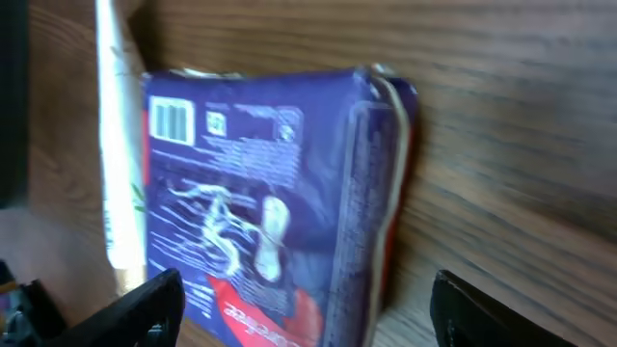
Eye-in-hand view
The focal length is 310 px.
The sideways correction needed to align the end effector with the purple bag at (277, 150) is 1 cm left.
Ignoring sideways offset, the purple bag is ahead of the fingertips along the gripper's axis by 3 cm.
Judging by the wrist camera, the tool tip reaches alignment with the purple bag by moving up.
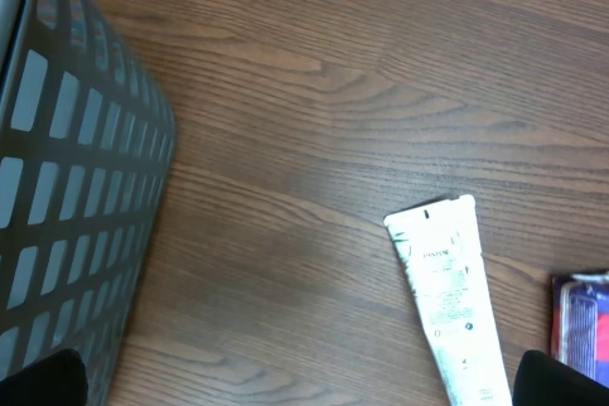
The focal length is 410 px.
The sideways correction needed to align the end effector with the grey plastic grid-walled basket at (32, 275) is 11 cm left.
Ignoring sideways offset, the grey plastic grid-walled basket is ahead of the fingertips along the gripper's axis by 8 cm.
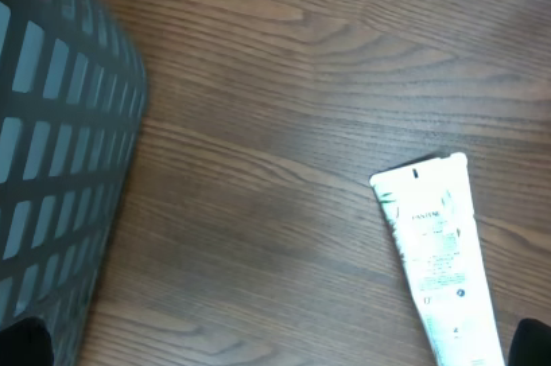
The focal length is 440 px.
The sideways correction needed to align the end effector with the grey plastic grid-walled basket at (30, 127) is 10 cm left.
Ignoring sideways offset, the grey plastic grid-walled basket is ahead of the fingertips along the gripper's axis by 10 cm.
